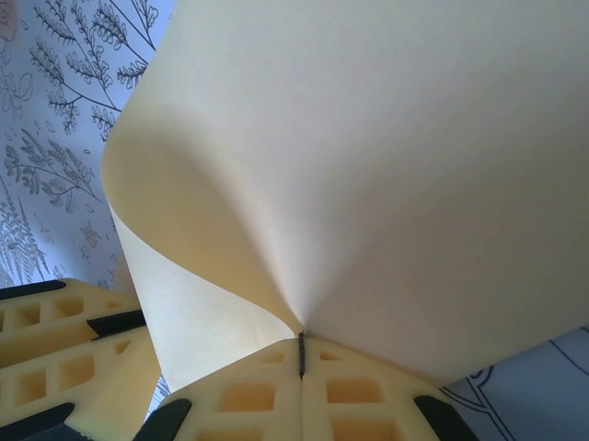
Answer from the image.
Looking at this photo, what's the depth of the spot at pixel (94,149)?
130 millimeters
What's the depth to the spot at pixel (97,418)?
105 millimeters
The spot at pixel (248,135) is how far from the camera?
81 millimeters
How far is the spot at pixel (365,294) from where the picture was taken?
76 millimeters
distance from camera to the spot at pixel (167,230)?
106 millimeters
